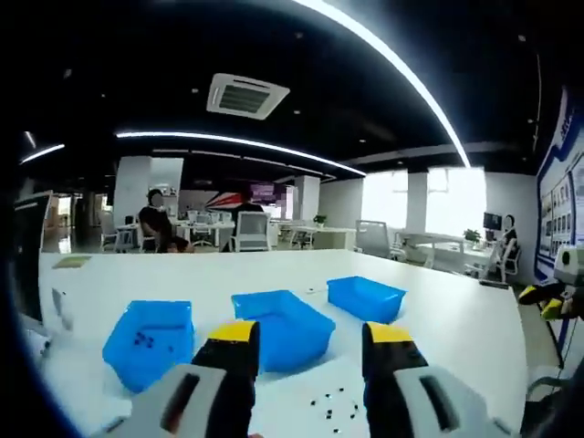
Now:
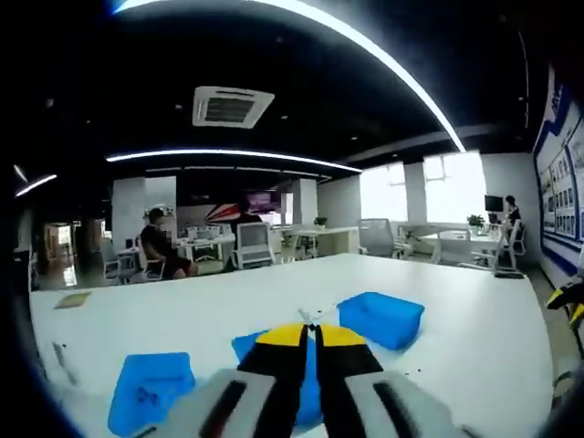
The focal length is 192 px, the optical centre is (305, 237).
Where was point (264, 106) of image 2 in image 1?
[278, 99]
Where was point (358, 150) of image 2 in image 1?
[364, 153]
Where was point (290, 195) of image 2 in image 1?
[293, 191]
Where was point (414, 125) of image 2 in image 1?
[422, 135]
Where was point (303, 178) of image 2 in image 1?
[307, 175]
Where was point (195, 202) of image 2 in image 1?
[198, 187]
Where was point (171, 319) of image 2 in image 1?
[170, 283]
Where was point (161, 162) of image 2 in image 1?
[169, 144]
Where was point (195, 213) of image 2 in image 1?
[197, 197]
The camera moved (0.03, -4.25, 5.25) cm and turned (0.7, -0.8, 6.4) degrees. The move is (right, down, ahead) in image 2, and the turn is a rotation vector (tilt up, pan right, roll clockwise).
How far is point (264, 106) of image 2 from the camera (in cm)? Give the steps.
Same point in image 1: (278, 99)
Lens distortion: too large to triangulate
Depth ≈ 192.6 cm
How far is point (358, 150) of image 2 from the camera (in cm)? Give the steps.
Same point in image 1: (364, 153)
Lens distortion: too large to triangulate
Depth ≈ 400.3 cm
